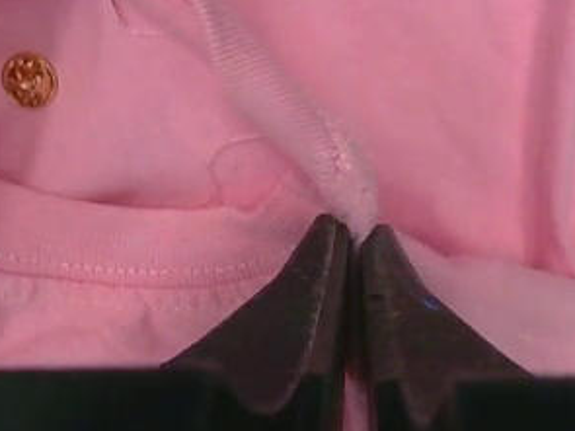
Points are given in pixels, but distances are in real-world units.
### what is distance between the point at (271, 102) and the point at (340, 330)
~6.1 centimeters

### Assess if the point at (190, 47) is at a larger distance from the camera than the point at (340, 330).
yes

### What's the range from the camera to the point at (114, 260)?
~15.8 centimeters

### Range to the point at (344, 153)?
~14.6 centimeters

### Can you tell how far the point at (271, 102) is from the camera?
~14.7 centimeters

### What depth would a depth sensor at the camera report for the point at (170, 225)?
~15.7 centimeters

